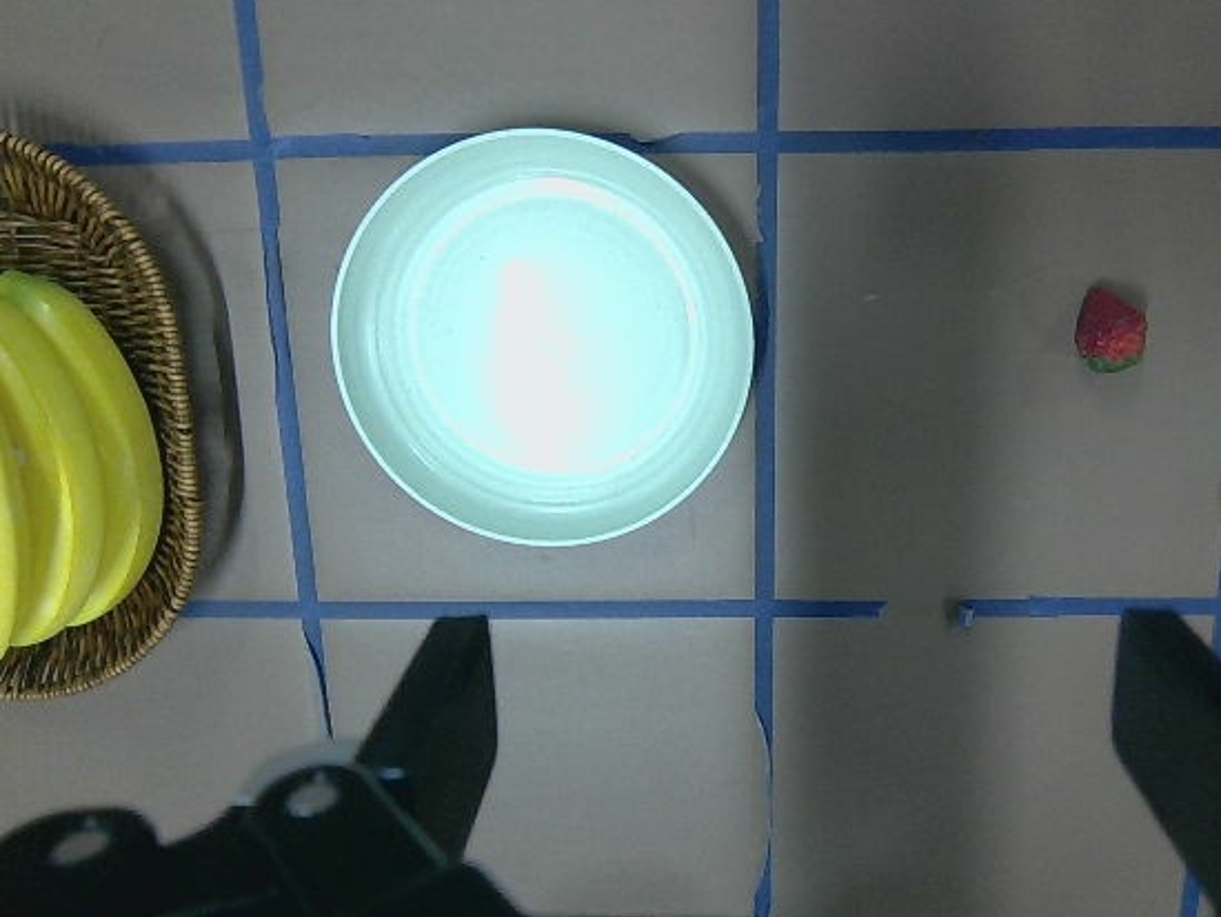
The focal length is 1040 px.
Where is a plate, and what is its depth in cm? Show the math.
Pixel: (545, 343)
Edge pixels: (331, 337), (751, 337)
Size in pixels = 751 - 331 = 420 px
True size ≈ 19.6 cm
Depth = focal length * true size / size in pixels = 1040 * 19.6 / 420 = 48.5 cm
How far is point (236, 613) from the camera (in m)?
0.54
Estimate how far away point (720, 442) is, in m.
0.50
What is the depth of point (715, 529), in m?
0.53
